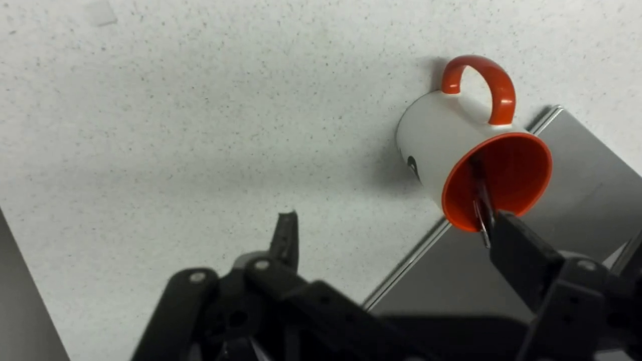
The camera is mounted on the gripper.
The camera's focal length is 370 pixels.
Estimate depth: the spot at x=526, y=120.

Approx. 354 mm.

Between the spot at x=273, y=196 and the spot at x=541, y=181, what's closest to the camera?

The spot at x=541, y=181.

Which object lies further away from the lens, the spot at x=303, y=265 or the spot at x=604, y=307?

The spot at x=303, y=265.

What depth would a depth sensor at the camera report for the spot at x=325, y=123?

Approx. 325 mm.

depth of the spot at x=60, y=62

Approx. 265 mm.

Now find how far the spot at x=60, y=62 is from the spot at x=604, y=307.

Approx. 332 mm.

